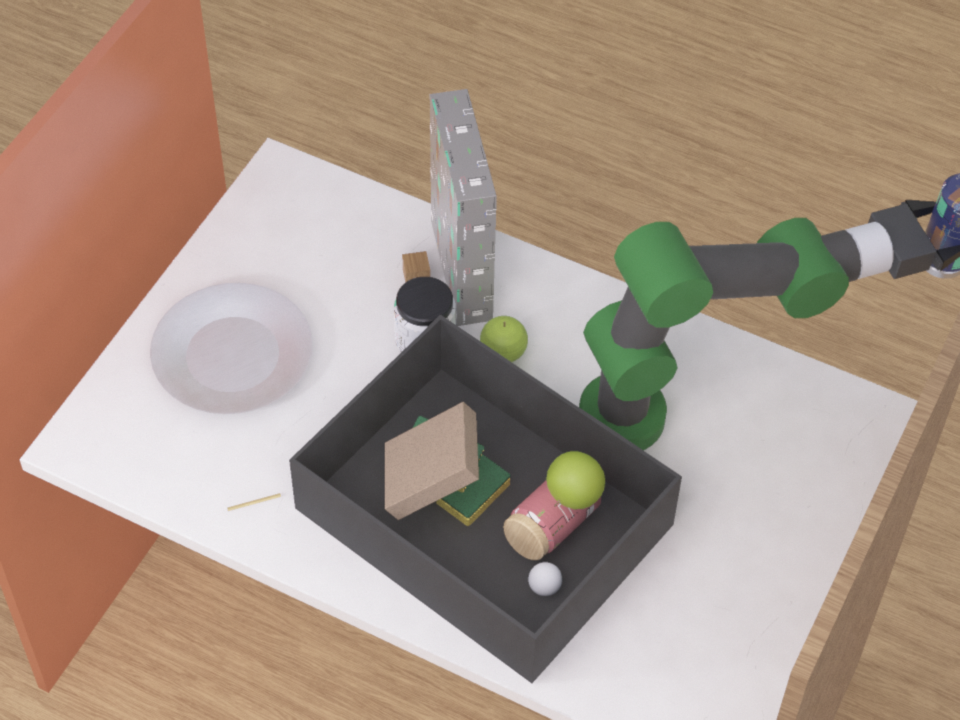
Measure how far the box @ column 462, row 205 and the plate @ column 231, row 348 are from each other. (Unit: feet) Answer in a sentence. It's about 1.4 ft.
How far away from the viewer does the ball @ column 545, row 579 sit? (Unit: feet) Tell me briefly. 8.4 ft, roughly.
Which is farther out, the spot at column 170, row 198 or the box @ column 462, row 205? Tell me briefly. Probably the spot at column 170, row 198.
Give me the range from the camera to the cube @ column 415, row 265. (Unit: feet) Answer in a sentence. It's roughly 9.3 ft from the lens.
